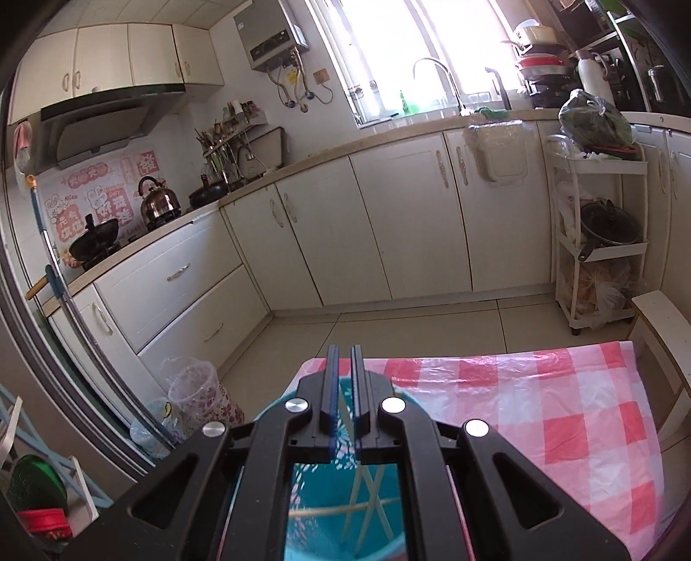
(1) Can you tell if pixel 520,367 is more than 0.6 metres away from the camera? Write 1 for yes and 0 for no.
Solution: 0
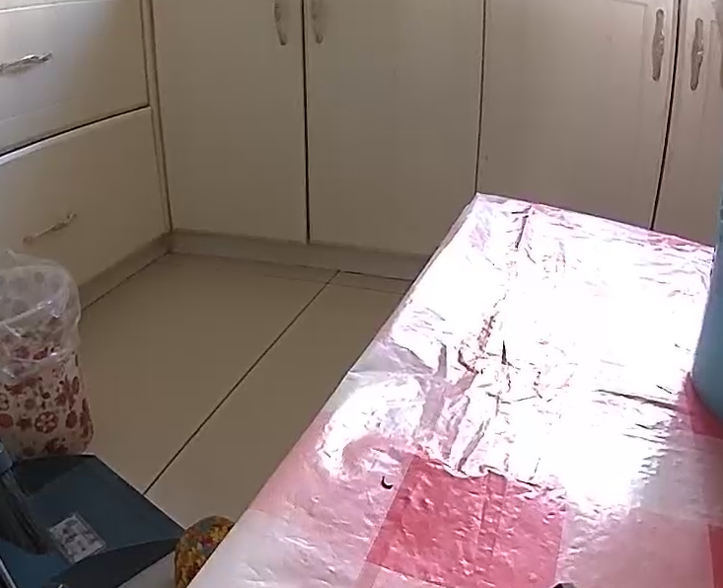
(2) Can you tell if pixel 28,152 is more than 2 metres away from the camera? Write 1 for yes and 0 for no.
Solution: 0
